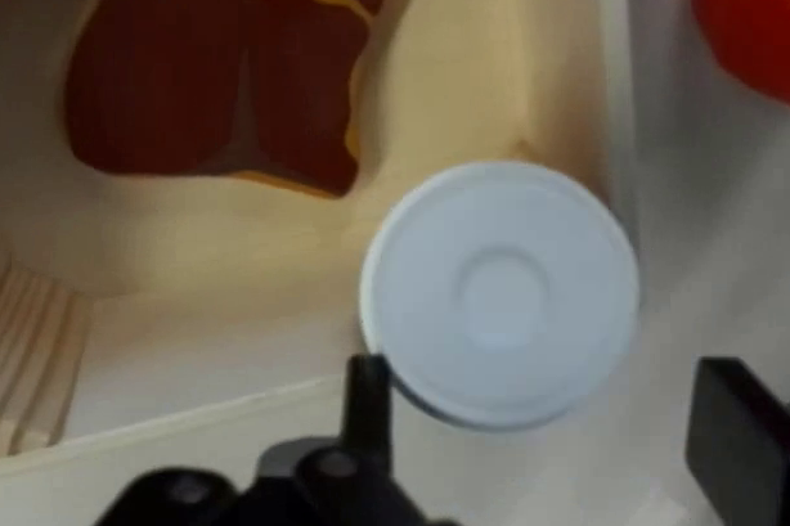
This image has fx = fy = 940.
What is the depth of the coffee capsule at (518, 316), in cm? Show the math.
Physical span ≈ 4.7 cm
Opposite edges: (408, 194), (589, 395)
Span in the image = sqrt((589 - 408)^2 + (395 - 194)^2) = 270 px
Depth = focal length * physical span / span in the image = 940 * 4.7 / 270 = 16.4 cm
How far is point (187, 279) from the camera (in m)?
0.231
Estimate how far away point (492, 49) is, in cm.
21.4
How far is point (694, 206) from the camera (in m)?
0.243
